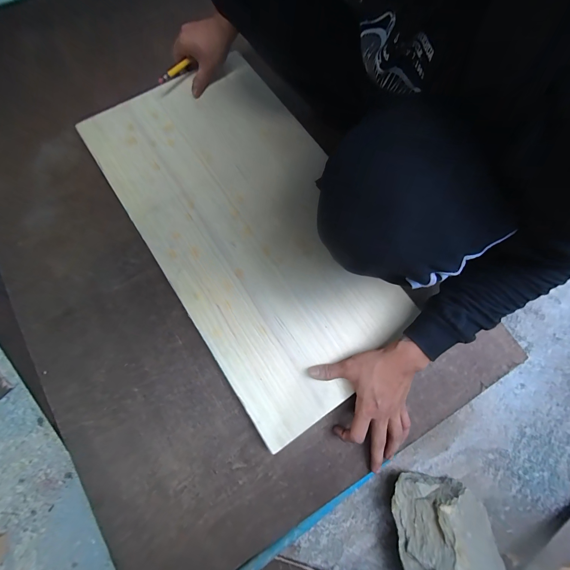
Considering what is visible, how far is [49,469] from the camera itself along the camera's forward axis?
0.485 metres

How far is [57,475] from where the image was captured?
18.99 inches

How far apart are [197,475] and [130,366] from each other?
208mm

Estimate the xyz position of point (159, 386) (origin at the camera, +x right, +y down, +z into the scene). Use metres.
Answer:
(-0.212, 0.172, 0.435)

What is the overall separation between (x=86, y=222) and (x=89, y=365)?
0.269m

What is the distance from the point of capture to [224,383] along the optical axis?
0.436m

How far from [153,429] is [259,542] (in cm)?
23.6

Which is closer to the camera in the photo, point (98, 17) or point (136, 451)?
point (136, 451)

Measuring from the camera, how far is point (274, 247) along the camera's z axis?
1.564 feet

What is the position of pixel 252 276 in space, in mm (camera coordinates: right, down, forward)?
(-59, -15, 463)

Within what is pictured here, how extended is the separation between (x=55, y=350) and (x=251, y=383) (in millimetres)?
338

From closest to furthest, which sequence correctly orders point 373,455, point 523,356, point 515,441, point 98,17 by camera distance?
point 373,455
point 523,356
point 515,441
point 98,17

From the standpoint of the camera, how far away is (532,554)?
45.3 centimetres

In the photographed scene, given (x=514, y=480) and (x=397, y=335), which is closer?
(x=397, y=335)

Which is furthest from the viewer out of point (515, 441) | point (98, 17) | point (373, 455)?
point (98, 17)

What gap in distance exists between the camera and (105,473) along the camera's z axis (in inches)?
15.93

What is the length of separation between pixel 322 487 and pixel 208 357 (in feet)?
0.908

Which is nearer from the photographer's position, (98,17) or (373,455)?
(373,455)

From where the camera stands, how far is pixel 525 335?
1.833 ft

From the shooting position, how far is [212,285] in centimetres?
46.0

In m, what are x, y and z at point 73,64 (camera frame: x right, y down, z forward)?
(-0.594, -0.620, 0.721)

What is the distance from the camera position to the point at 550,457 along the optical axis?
1.653 ft

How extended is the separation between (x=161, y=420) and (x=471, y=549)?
0.543m
